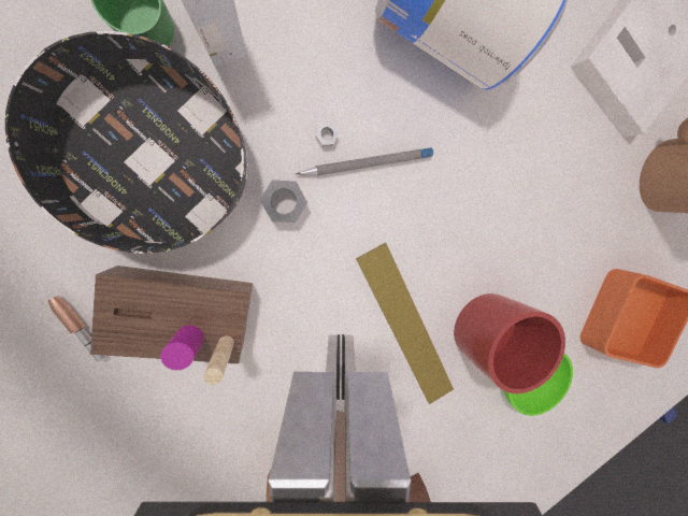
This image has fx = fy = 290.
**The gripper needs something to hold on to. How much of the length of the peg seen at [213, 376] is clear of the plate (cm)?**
4.5

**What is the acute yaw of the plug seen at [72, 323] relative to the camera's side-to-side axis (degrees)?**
65

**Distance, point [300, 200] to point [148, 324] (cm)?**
14.5

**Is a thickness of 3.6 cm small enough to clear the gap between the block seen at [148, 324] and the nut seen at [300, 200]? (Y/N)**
Y

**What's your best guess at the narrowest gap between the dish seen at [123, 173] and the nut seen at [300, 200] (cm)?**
1.4

